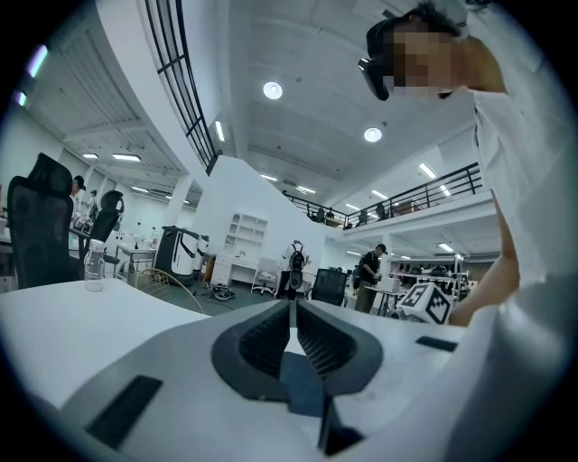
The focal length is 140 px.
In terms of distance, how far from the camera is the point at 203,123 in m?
2.478

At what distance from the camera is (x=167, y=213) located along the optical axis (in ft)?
7.895

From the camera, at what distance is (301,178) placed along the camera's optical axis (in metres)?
7.930

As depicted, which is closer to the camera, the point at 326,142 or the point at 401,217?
the point at 401,217

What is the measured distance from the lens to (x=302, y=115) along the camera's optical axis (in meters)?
4.119

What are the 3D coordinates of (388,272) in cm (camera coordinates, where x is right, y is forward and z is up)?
(298.5, 354.7, -123.7)

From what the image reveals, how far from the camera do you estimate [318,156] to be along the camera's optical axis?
235.41 inches

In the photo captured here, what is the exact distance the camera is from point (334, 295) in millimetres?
1883

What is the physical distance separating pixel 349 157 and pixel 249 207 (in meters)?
5.033

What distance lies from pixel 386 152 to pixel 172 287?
739.2cm

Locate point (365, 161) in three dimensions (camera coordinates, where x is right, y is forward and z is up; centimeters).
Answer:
(332.4, 525.0, 317.3)

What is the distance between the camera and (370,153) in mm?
4864

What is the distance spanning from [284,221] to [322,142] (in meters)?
4.014

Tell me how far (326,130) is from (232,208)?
458.0cm

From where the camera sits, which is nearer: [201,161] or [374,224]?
[201,161]

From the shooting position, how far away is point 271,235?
12.323ft

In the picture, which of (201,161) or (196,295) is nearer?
(196,295)

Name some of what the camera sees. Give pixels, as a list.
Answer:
- water bottle (93,264)
